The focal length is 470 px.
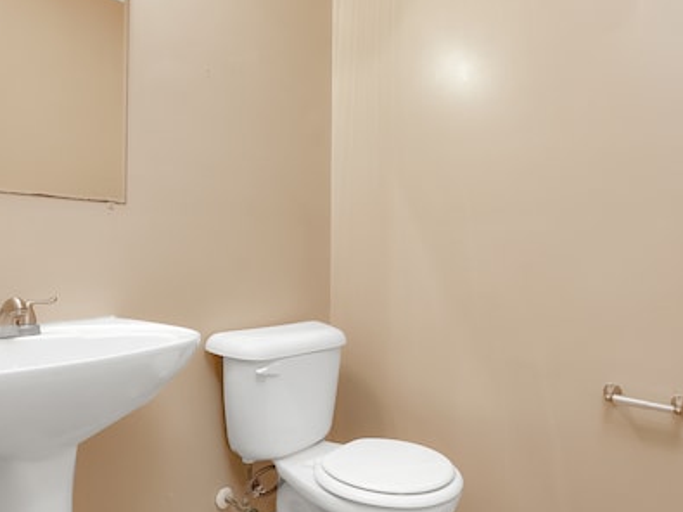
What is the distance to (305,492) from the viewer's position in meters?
1.28

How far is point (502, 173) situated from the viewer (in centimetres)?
147

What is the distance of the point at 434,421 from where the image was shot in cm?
161

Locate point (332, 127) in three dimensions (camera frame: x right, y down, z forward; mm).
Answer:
(-32, -515, 1890)

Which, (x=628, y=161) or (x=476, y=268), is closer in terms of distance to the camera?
(x=628, y=161)

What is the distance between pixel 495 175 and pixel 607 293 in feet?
1.56

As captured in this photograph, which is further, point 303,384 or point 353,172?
point 353,172

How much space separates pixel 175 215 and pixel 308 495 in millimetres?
847

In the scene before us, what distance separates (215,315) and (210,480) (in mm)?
493

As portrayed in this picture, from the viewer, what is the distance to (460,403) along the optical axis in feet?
5.09

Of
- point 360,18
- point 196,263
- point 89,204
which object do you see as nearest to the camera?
point 89,204

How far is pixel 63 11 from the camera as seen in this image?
1.14 meters

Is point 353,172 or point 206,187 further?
point 353,172

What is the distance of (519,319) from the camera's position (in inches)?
56.6

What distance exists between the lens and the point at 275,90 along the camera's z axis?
64.9 inches

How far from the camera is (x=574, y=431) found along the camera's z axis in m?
1.35

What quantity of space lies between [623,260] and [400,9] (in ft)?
3.72

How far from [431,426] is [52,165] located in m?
1.35

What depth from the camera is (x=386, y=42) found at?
173 cm

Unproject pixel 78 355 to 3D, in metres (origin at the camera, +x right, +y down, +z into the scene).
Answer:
(-0.53, 0.20, 0.97)

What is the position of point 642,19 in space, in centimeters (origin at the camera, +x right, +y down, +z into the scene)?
(81, -63, 124)

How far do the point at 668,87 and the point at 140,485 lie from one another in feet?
5.68

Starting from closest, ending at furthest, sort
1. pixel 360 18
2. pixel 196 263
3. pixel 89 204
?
pixel 89 204 < pixel 196 263 < pixel 360 18
